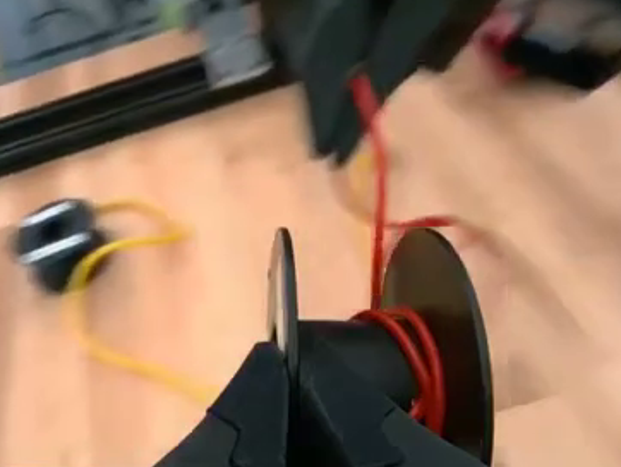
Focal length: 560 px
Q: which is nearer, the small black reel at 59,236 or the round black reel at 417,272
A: The round black reel
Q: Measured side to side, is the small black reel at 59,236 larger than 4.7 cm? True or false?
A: True
